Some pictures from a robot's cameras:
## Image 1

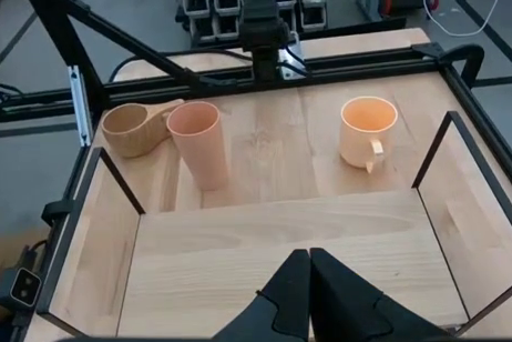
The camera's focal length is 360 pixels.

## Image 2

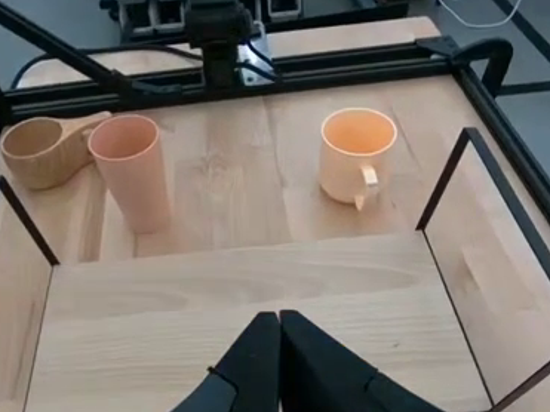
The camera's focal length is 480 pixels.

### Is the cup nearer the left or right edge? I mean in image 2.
right

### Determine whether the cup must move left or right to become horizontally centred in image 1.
left

